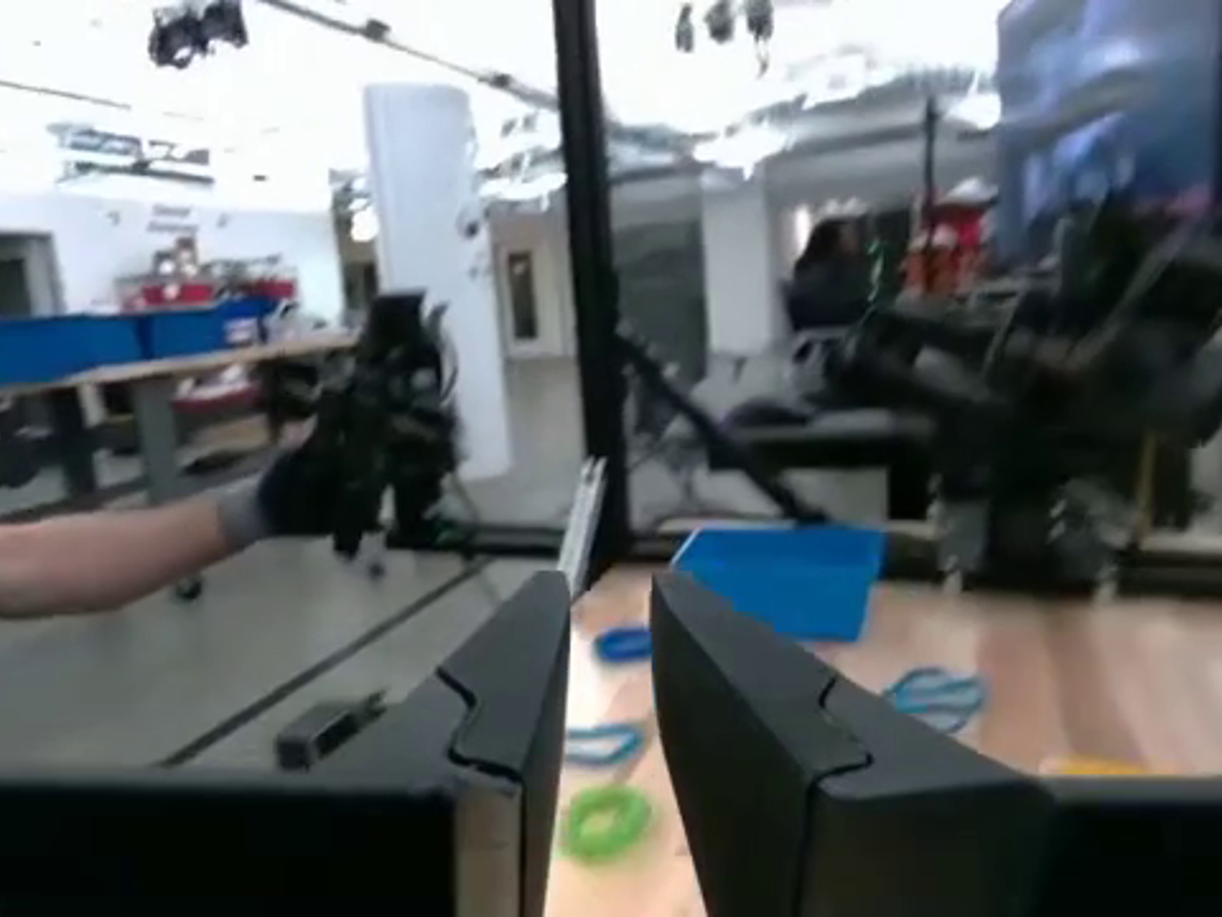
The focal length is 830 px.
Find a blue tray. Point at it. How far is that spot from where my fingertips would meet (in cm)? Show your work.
Where the fingertips would meet: at (611, 607), depth ≈ 10.9 cm
Blue tray: at (793, 574), depth ≈ 61.7 cm
Forward = object depth - fingertip depth = 61.7 - 10.9 = 50.8 cm
Right of the fingertips ≈ 18.5 cm
Down from the fingertips ≈ 6.2 cm
Distance = sqrt(forward^2 + right^2 + down^2) = sqrt(50.8^2 + 18.5^2 + 6.2^2) = 54.4 cm
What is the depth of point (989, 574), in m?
0.690
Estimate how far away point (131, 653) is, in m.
2.979
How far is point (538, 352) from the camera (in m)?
4.119
